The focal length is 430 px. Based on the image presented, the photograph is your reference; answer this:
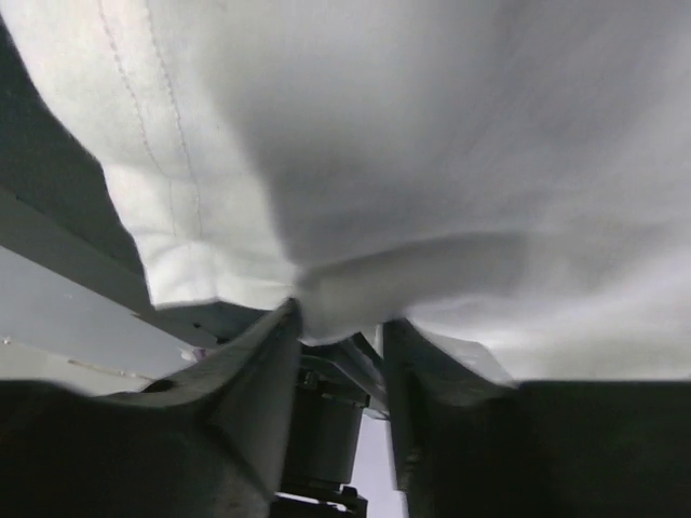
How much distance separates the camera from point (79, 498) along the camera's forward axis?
37mm

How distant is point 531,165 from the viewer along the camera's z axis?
7.4cm

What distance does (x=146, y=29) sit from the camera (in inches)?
2.40

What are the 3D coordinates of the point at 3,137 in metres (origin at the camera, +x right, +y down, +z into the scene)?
(-0.077, -0.026, 0.092)

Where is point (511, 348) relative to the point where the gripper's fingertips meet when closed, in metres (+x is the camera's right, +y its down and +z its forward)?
(0.065, 0.016, 0.011)

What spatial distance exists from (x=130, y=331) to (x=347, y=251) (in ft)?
0.773

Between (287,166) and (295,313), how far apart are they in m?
0.057

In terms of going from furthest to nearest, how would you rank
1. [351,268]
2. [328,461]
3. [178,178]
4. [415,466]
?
[328,461] > [351,268] > [178,178] > [415,466]

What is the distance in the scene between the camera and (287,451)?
0.258 metres

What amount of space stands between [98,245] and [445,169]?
120 millimetres

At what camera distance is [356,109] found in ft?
0.225

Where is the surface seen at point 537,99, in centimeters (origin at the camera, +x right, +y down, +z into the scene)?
(2.7, -2.3, 6.1)

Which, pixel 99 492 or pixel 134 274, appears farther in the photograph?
pixel 134 274

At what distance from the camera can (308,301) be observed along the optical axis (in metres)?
0.142

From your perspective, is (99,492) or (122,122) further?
(122,122)

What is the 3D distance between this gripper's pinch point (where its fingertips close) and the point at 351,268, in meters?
0.032

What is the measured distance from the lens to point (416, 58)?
2.31 inches

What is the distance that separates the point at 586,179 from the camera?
74mm

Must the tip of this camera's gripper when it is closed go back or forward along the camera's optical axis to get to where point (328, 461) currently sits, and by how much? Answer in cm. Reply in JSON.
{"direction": "forward", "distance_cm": 11.3}

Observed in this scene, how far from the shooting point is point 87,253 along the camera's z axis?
0.150 metres

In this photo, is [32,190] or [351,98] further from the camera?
[32,190]

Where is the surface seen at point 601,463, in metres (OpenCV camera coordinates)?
(0.018, 0.015, 0.030)

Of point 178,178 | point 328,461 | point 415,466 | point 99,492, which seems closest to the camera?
point 99,492

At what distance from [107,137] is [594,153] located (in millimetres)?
88

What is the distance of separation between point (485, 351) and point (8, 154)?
0.533 ft

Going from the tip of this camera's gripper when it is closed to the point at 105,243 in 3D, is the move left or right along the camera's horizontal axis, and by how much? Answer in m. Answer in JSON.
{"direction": "left", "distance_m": 0.076}

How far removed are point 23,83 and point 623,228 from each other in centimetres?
11.6
